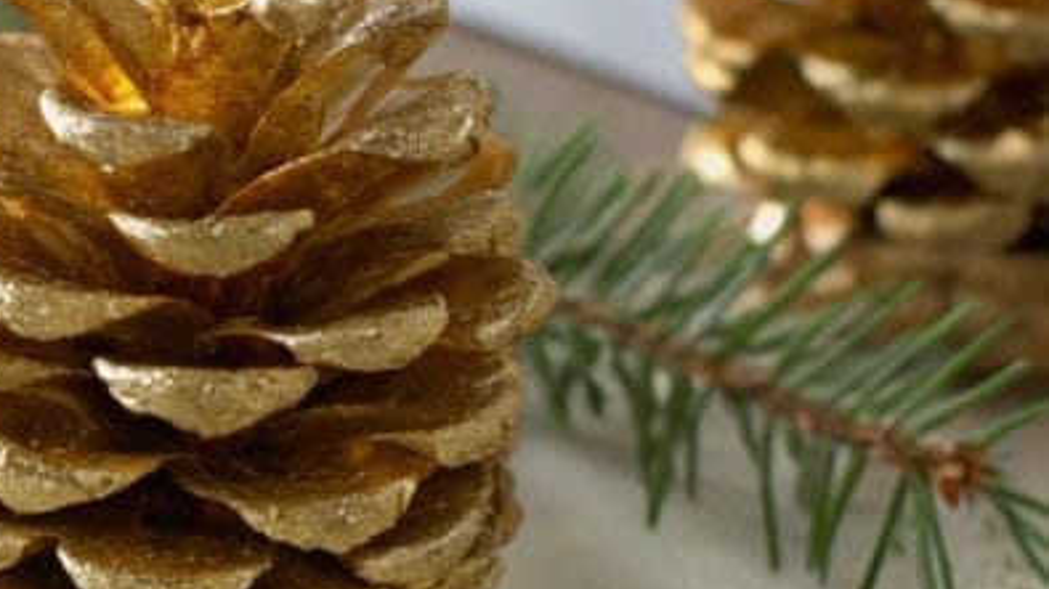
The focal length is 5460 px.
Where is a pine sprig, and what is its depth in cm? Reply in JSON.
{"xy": [774, 370], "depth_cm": 52.7}
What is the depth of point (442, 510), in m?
0.48
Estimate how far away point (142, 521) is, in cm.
48.6
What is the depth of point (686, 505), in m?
0.53
